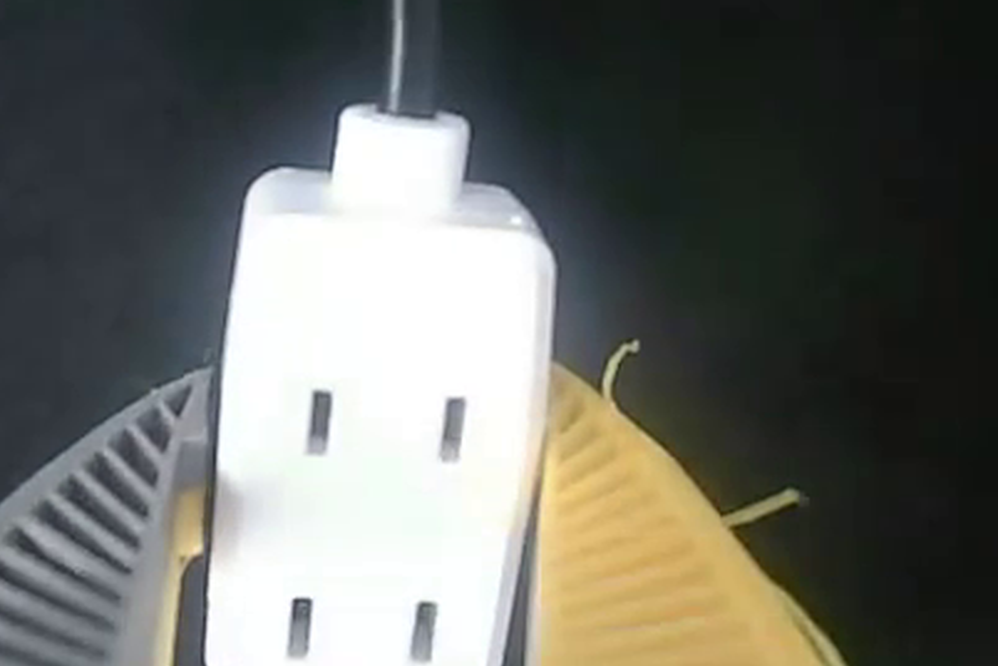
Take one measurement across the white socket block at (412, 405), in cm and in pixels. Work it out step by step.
Physical span ~ 3.1 cm
Opposite edges: (222, 393), (544, 414)
Span in the image = sqrt((544 - 222)**2 + (414 - 393)**2) = 323 px
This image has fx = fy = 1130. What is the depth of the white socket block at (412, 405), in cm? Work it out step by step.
Depth = focal length * physical span / span in the image = 1130 * 3.1 / 323 = 10.8 cm
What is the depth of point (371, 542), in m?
0.111
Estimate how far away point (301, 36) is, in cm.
13.0
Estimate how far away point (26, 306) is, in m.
0.142
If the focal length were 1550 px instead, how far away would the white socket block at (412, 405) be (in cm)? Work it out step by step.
Depth = focal length * physical span / span in the image = 1550 * 3.1 / 323 = 14.9 cm
